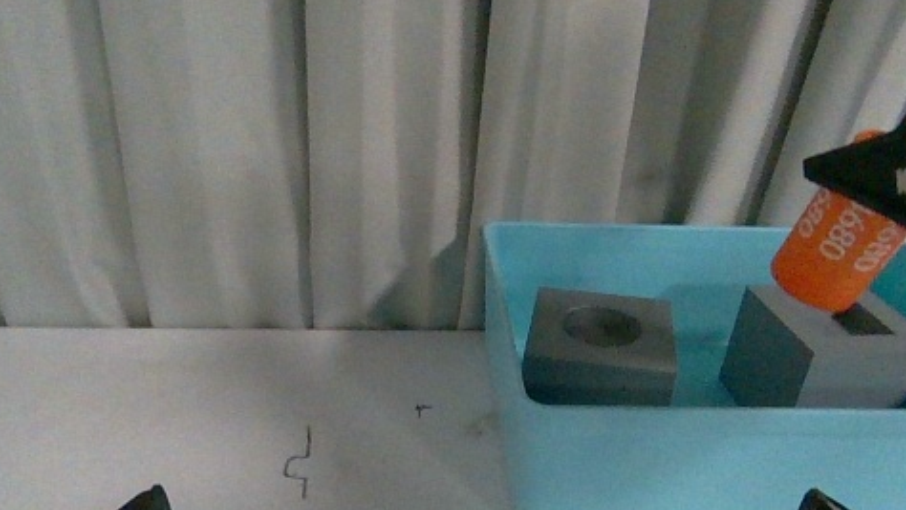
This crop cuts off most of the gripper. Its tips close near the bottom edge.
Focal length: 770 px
How far is the blue box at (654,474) displaced sideways from the gripper fingers? Reply in plain English.
The left/right displacement of the blue box relative to the tool tip is 5 inches to the right.
How far is the orange cylinder displaced sideways from the gripper fingers? Reply in plain English.
The left/right displacement of the orange cylinder relative to the tool tip is 7 inches to the right.
How much approach distance remains between the fingertips and the blue box? Reply in plain English.
Depth-wise, along the approach, the blue box lies in front of the fingers by 9 inches.
How far in the gripper's pointing direction does the orange cylinder lie beyond the fingertips? Reply in plain English.
Along where the gripper points, the separation between its tips and the orange cylinder is 9 inches.
